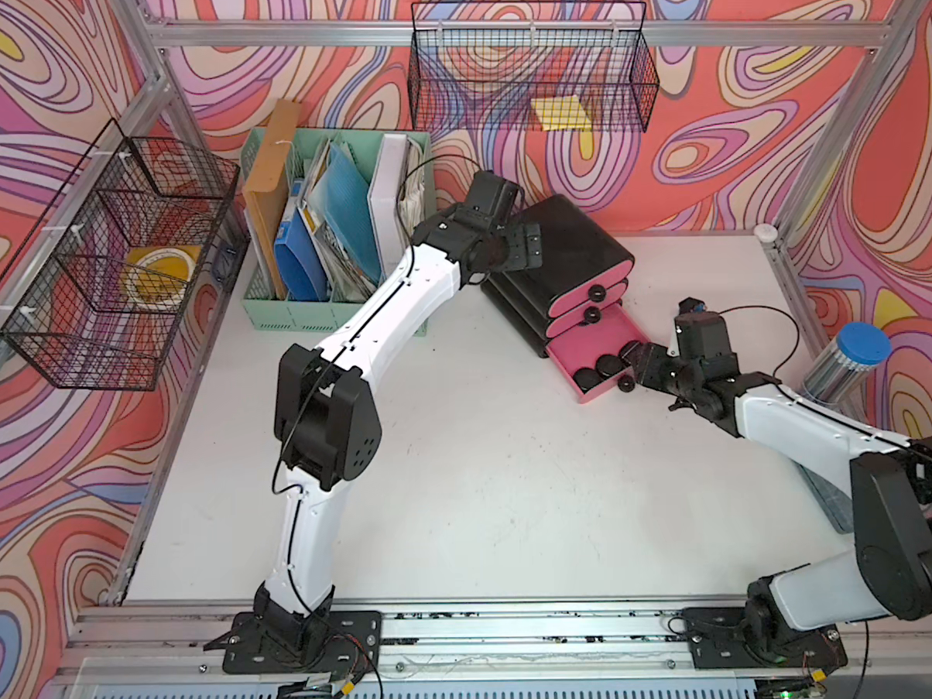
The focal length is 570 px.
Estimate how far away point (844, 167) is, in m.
1.057
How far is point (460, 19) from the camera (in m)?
0.917
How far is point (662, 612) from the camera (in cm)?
78.4
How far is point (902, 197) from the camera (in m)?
0.900
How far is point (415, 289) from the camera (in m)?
0.600
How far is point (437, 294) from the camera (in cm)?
62.3
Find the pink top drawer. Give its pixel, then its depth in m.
(597, 291), 0.929 m
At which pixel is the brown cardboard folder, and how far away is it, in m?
(267, 198), 0.823 m
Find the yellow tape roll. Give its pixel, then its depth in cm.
(156, 276), 71.1 cm
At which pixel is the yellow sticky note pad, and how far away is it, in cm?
(563, 112), 93.0 cm
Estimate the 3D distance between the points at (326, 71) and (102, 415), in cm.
64.8
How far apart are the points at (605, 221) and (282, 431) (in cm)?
85.1
